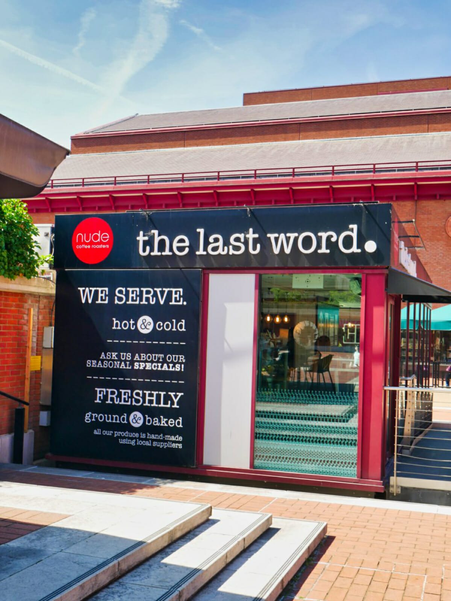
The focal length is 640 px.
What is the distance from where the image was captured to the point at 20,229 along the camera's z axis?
8.23 meters

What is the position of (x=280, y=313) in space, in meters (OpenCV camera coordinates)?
(0.68, 0.15, 7.87)

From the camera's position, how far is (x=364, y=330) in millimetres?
7473

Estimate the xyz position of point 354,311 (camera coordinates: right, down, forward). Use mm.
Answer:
(1524, 135, 7574)

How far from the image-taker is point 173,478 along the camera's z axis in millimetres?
8172

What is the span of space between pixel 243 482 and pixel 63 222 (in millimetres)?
4194

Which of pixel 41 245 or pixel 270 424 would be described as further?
pixel 41 245

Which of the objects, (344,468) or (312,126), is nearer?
(344,468)

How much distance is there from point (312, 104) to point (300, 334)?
123 feet

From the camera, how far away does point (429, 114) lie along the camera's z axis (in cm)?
3409

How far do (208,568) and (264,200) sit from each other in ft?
79.5

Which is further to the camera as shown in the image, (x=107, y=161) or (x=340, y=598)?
(x=107, y=161)

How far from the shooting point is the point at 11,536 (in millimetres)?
4977

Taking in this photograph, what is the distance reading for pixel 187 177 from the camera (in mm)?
30891

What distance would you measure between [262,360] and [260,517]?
2380 mm

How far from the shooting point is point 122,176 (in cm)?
3152

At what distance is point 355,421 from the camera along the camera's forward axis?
7457 millimetres

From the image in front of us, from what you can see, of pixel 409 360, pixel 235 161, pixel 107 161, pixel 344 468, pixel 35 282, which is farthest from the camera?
pixel 107 161

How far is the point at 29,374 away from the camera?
882 centimetres

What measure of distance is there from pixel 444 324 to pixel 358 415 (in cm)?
1046

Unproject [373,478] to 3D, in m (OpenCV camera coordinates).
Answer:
(1.69, 2.03, 7.33)

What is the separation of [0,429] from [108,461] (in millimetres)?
1444

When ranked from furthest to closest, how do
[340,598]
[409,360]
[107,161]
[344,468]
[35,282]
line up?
[107,161] → [409,360] → [35,282] → [344,468] → [340,598]
